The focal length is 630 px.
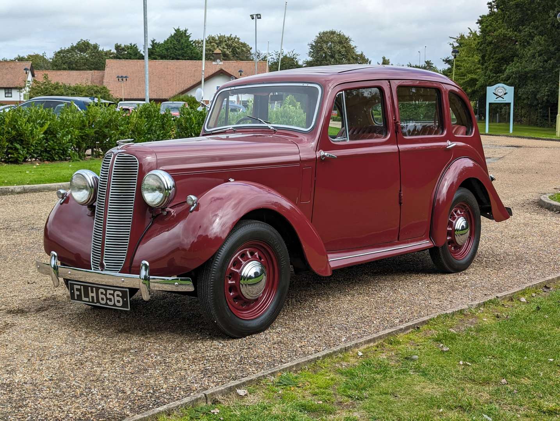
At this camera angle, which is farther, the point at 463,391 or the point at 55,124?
the point at 55,124

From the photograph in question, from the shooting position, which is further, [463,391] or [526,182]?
[526,182]

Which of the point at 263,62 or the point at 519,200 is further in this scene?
the point at 263,62

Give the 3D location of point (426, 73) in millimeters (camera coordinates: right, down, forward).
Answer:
(1482, -1391, 6414)

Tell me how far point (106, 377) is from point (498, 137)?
3001cm

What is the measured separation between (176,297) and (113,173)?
1.56m

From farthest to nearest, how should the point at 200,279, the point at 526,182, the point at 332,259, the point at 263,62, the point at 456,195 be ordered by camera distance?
the point at 263,62 → the point at 526,182 → the point at 456,195 → the point at 332,259 → the point at 200,279

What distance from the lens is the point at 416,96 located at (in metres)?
6.17

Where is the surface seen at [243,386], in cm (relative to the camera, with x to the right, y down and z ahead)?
(-22, 104, 373)

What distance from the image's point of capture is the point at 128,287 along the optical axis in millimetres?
4336

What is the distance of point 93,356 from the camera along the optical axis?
423 centimetres

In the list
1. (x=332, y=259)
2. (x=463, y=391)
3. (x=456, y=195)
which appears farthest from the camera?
(x=456, y=195)

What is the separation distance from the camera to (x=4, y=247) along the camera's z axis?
24.8 ft

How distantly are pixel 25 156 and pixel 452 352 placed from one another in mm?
12935

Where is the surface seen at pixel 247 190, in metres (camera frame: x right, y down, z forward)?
(-0.23, -0.14, 4.57)

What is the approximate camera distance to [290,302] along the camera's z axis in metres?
5.52

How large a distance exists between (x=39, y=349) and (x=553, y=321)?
382cm

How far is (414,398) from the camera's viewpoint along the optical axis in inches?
142

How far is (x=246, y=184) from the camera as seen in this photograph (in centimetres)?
465

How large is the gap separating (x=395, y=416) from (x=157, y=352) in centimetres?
172

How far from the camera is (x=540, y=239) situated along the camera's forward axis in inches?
317

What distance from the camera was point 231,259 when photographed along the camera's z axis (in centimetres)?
443

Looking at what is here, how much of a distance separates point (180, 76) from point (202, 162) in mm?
68923
